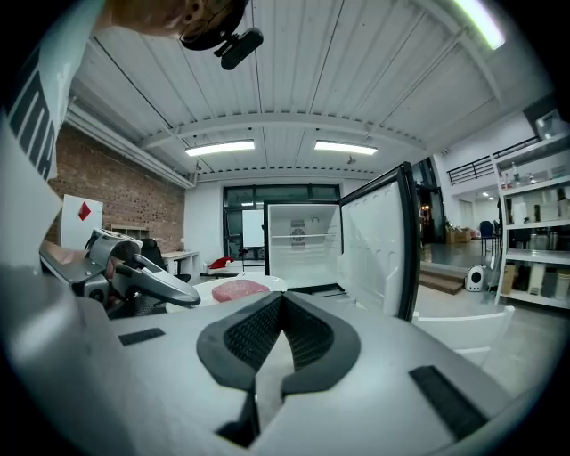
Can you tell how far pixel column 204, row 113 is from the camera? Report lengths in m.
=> Approx. 1.48 m
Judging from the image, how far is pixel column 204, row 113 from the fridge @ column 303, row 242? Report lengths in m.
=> Approx. 2.29 m
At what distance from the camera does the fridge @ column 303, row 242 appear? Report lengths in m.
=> Approx. 0.86 m
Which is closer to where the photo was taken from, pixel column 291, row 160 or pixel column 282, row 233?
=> Pixel column 282, row 233
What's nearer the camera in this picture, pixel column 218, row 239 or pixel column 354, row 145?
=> Pixel column 354, row 145
